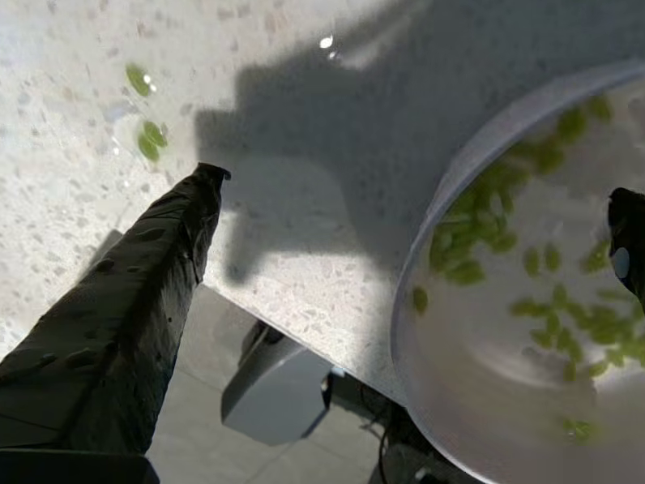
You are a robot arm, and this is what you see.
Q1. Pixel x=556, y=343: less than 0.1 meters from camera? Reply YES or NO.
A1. NO.

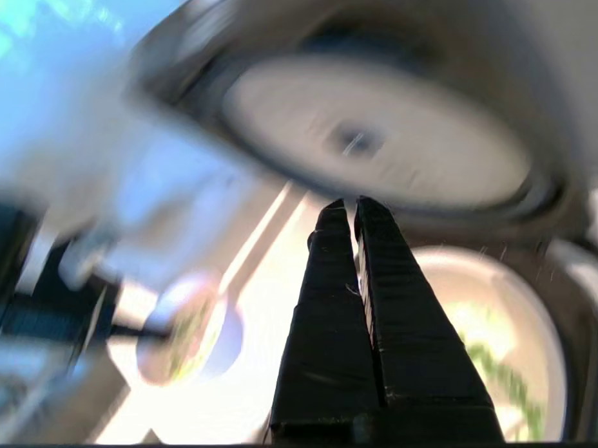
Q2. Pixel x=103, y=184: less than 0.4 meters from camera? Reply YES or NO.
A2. NO.

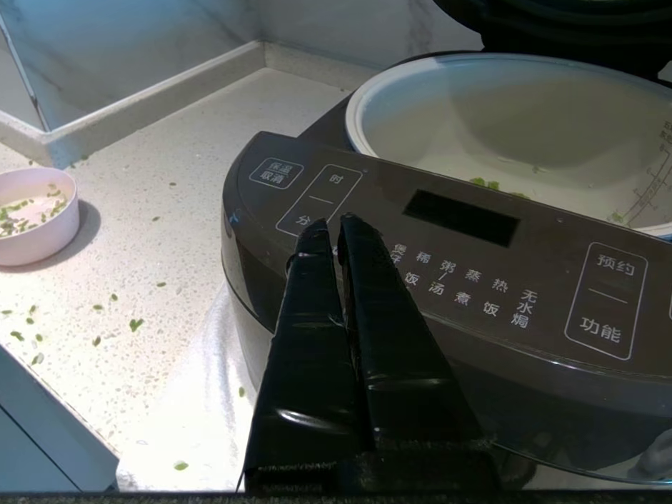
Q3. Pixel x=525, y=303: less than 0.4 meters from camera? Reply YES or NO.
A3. YES.

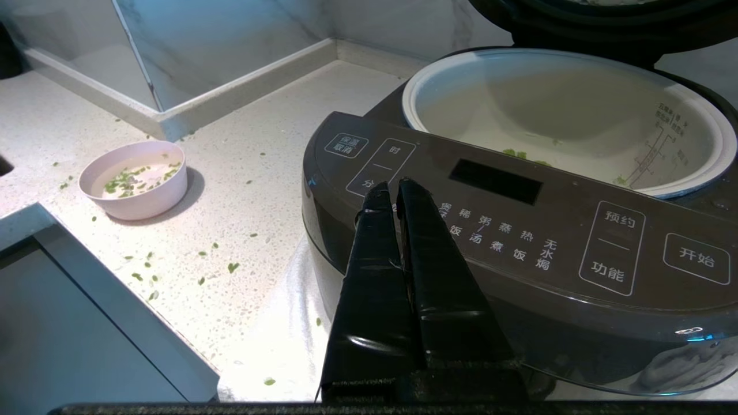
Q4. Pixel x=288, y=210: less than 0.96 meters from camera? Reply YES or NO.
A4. YES.

